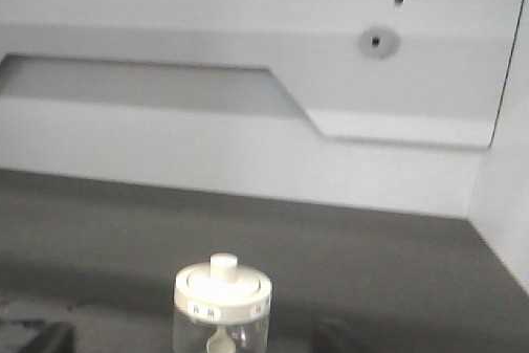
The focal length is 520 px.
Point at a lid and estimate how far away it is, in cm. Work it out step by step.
Pixel: (225, 292)
Endpoints: (175, 288), (271, 288)
Span in the image = 271 - 175 = 96 px
Real span: about 7.9 cm
Distance from the camera = focal length * real span / span in the image = 520 * 7.9 / 96 = 42.8 cm
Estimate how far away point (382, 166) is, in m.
0.911
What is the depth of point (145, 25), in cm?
91.6
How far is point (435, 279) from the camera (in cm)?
65.7
